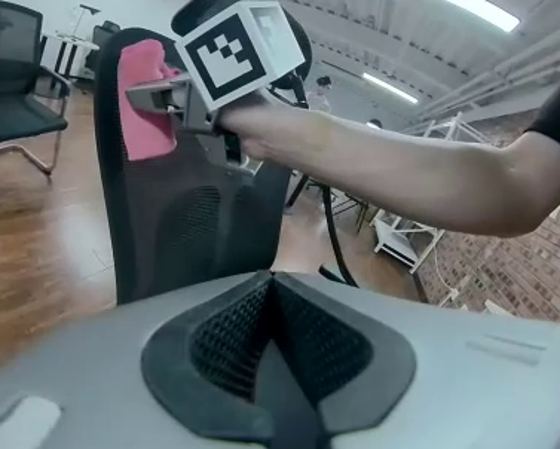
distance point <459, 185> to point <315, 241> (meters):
2.1
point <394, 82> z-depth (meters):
3.6
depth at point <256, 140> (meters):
0.2
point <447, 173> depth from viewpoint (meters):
0.2
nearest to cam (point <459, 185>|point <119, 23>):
point <459, 185>
